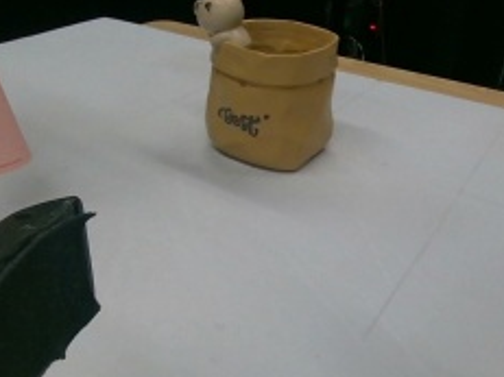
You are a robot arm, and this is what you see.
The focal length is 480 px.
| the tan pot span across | 7.6 cm |
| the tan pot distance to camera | 26.8 cm |
